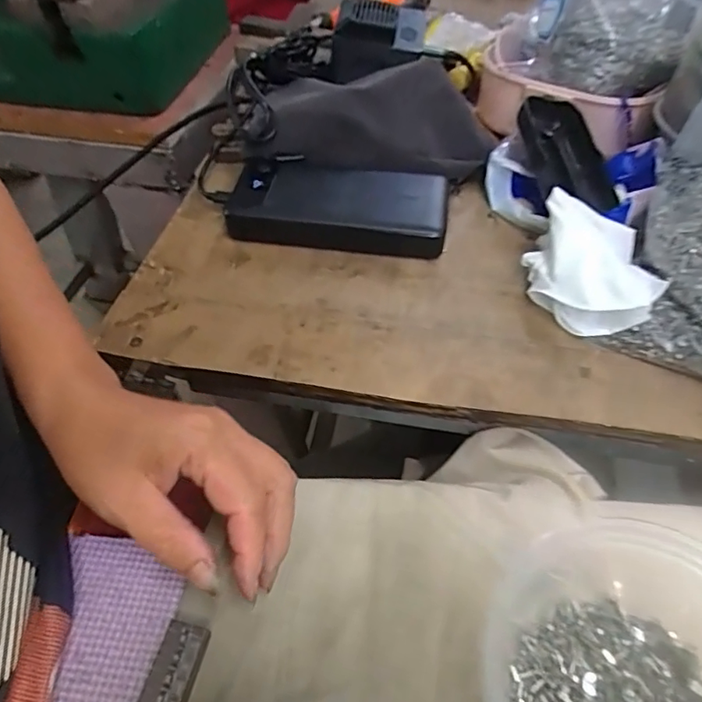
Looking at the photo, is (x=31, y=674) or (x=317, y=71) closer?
(x=31, y=674)

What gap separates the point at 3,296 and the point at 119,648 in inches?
7.18

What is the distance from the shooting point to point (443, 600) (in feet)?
0.84

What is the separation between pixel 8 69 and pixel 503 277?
0.58 meters

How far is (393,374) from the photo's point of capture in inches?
12.23

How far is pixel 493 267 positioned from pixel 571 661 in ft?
0.78

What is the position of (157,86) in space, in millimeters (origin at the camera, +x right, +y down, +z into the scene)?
(-204, -279, 560)

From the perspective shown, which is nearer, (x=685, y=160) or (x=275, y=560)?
(x=275, y=560)

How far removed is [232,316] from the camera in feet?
1.12

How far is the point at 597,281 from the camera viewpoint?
0.30 m

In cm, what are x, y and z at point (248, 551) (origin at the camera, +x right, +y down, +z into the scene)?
(-4.4, 8.7, 22.9)

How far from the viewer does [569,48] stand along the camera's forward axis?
0.41 meters

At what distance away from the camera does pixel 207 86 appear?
0.68 meters

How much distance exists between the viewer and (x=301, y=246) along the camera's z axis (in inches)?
15.03

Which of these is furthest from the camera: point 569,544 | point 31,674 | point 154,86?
point 154,86

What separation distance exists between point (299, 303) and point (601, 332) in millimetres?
188

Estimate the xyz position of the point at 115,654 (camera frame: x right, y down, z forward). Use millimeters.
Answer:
(-109, 140, 244)

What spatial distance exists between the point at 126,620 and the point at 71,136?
52.3 cm

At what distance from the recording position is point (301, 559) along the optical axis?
265 mm

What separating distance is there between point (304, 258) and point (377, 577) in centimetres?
21.8

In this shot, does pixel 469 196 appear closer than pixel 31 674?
No

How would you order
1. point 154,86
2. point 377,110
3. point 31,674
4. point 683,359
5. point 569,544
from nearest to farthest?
point 31,674, point 569,544, point 683,359, point 377,110, point 154,86

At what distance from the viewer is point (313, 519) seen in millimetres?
280
